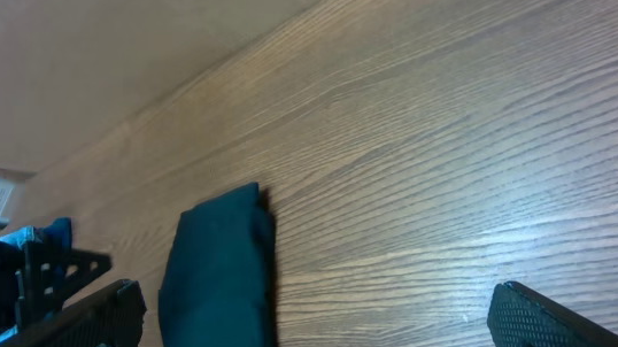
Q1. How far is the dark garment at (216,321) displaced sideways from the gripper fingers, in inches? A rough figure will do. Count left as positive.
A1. +5

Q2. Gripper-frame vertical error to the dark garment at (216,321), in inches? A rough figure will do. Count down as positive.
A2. +11

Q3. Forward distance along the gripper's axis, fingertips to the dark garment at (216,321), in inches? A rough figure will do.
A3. 10

